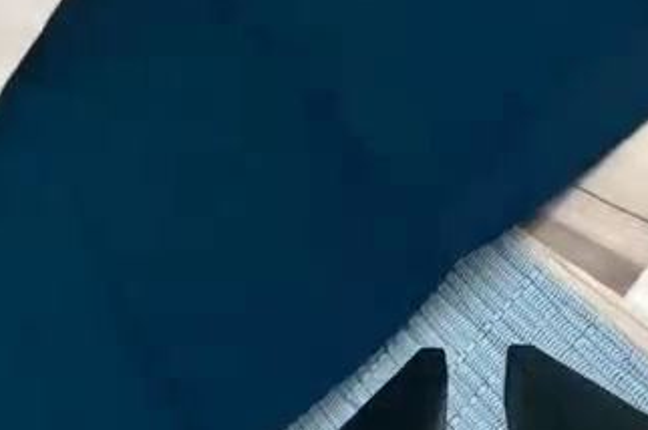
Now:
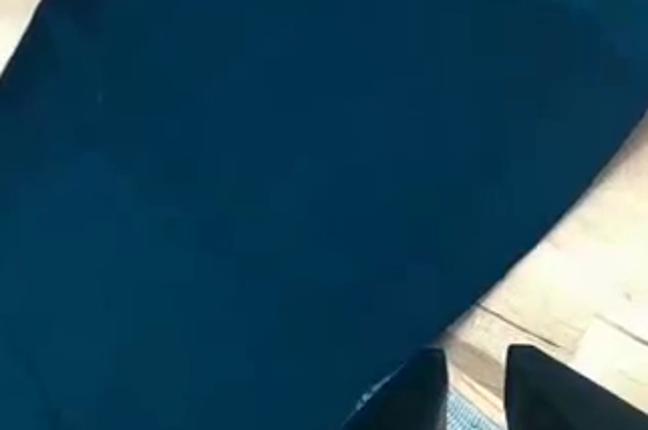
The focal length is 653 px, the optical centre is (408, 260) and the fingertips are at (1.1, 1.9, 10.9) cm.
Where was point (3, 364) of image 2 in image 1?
[69, 245]
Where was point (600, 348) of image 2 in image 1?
out of view
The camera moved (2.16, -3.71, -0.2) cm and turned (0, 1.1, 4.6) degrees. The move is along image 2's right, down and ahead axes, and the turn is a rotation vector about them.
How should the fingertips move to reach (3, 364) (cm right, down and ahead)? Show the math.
In image 1: (69, 245)
Lens distortion: small
With the camera's turn undone = (69, 245) rotated by (0, -1.1, -4.6) degrees = (53, 273)
Parallax in y = 273 - 364 = -91 px
Pixels from centre = 273 - 260 = 13 px
Depth = (focal length × move down - pixels from centre × move ahead) / parallax = (653 × (-3.71) - 13 × (-0.2)) / (-91) = (-2422.63 - (-2.6)) / (-91) = -2420.03 / (-91) = 26.6 cm
Right of the camera ≈ -16.7 cm
Down from the camera ≈ 4.3 cm
Offset = (right, down, depth) - fingertips = (-16.7, 4.3, 26.6) - (1.1, 1.9, 10.9) = (-17.8, 2.4, 15.7) cm
Is that point where the fingertips would close? no
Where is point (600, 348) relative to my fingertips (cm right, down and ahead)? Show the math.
In image 1: out of view, so can't triangulate
Depth ≈ 17.0 cm
Right of the camera = (x - centre x) × depth / focal length = (600 - 408) × 17.0 / 653 = 5.0 cm
Down from the camera = (y - centre y) × depth / focal length = (348 - 260) × 17.0 / 653 = 2.3 cm
Offset = (right, down, depth) - fingertips = (5.0, 2.3, 17.0) - (1.1, 1.9, 10.9) = (3.9, 0.4, 6.1) cm
Is that point where the fingertips would close? no
